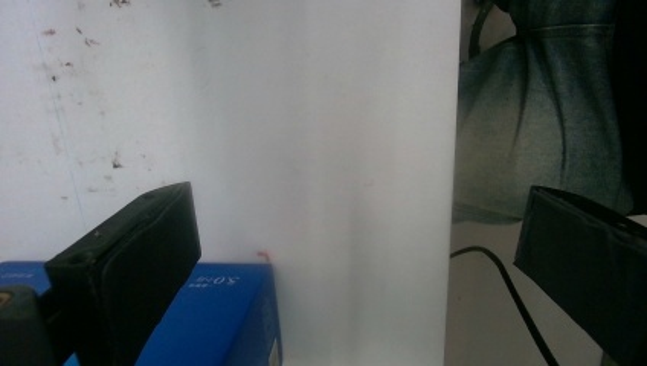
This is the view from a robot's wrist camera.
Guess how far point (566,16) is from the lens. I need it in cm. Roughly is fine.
About 32 centimetres.

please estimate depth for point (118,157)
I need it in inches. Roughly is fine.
I'd estimate 10 inches.

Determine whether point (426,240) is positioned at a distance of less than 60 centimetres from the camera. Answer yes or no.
Yes

